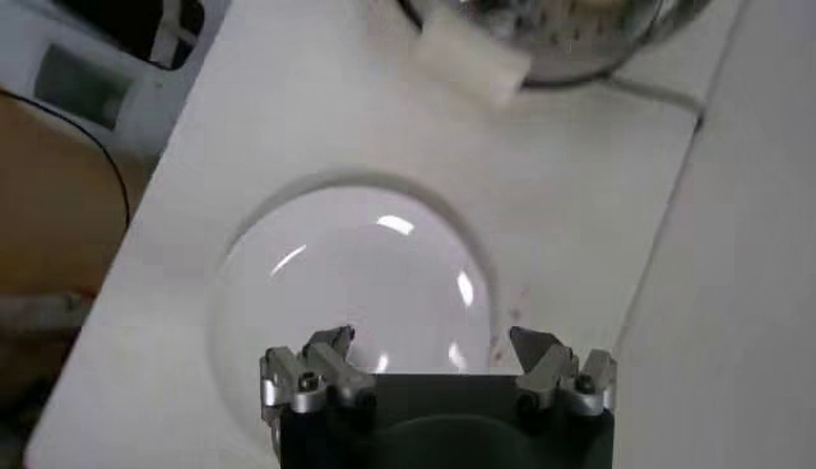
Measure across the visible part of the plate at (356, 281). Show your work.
Real size ≈ 28.2 cm
Opposite edges: (223, 310), (477, 267)
Apparent size = √((477 - 223)² + (310 - 267)²) = 258 px
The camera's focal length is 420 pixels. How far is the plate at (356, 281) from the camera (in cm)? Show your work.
Depth = focal length × real size / apparent size = 420 × 28.2 / 258 = 45.9 cm
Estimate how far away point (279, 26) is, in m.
0.467
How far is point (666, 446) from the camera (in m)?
0.454
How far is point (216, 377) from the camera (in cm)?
43.1
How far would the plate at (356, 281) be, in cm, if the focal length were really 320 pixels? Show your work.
Depth = focal length × real size / apparent size = 320 × 28.2 / 258 = 35.0 cm
